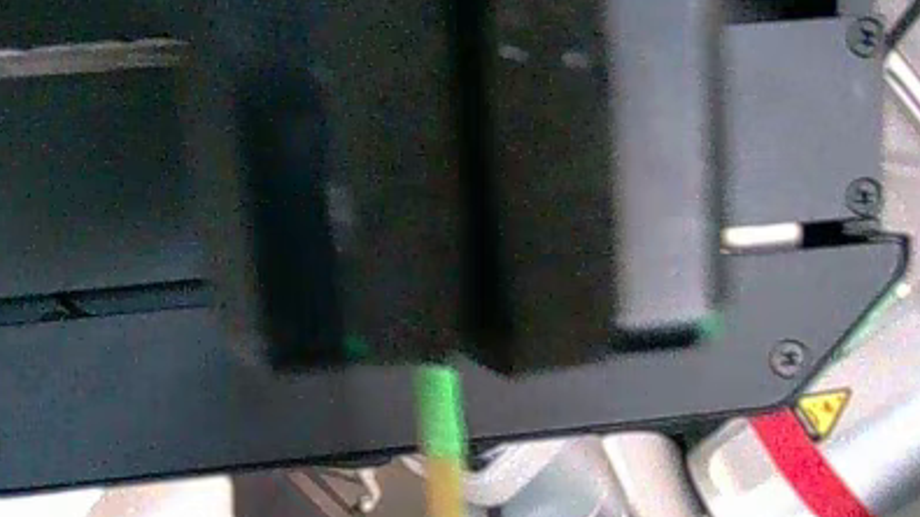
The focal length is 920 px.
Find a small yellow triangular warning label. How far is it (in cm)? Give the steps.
Pixel: (823, 413)
Edges: (805, 427), (845, 387)
Size in the image = √((845 − 805)² + (427 − 387)²) = 57 px
Real size ≈ 2.4 cm
Distance from the camera = focal length × real size / size in the image = 920 × 2.4 / 57 = 38.7 cm
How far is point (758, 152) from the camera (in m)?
0.10
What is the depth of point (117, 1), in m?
0.09
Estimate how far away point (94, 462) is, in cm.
10.0
